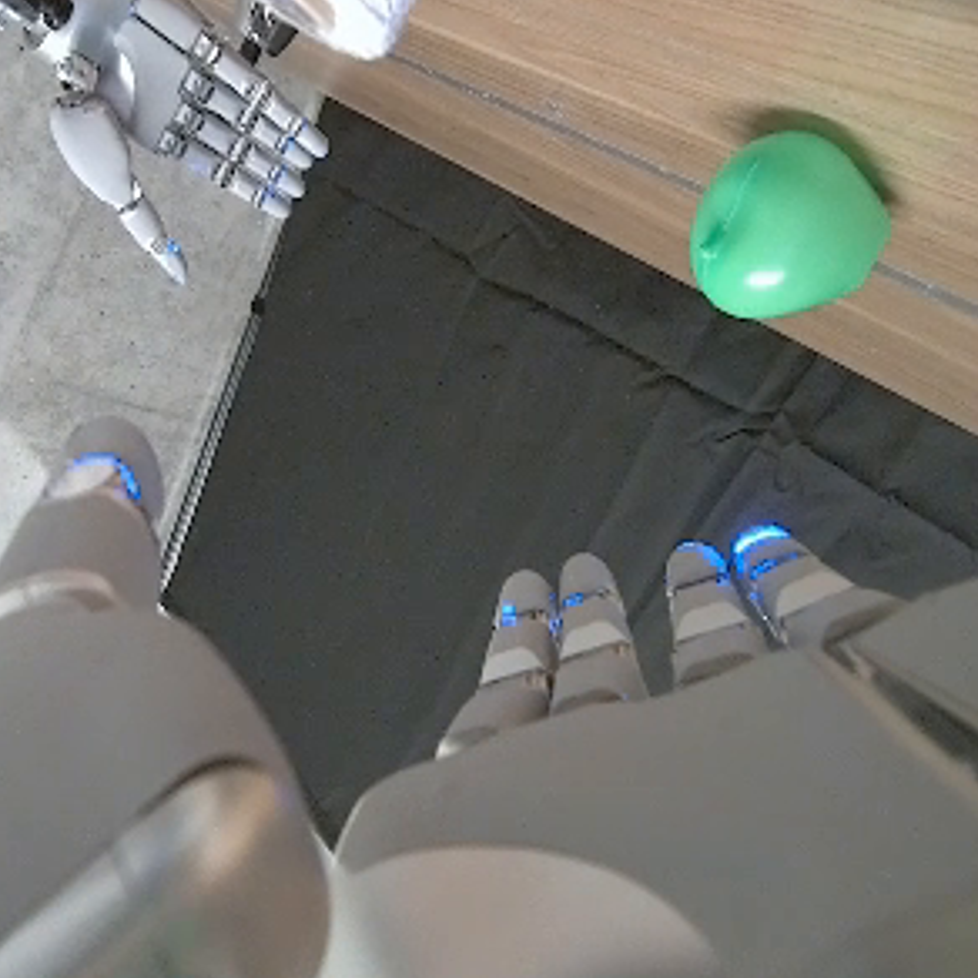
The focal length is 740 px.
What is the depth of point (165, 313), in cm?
114.7
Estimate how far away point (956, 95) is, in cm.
23.8
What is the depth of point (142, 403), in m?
1.214
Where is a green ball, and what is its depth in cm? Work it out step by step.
Location: (788, 239)
Edges: (723, 172), (844, 293)
Size in the image = sqrt((844 - 723)^2 + (293 - 172)^2) = 171 px
Real size: about 7.1 cm
Depth = focal length * real size / size in the image = 740 * 7.1 / 171 = 30.7 cm
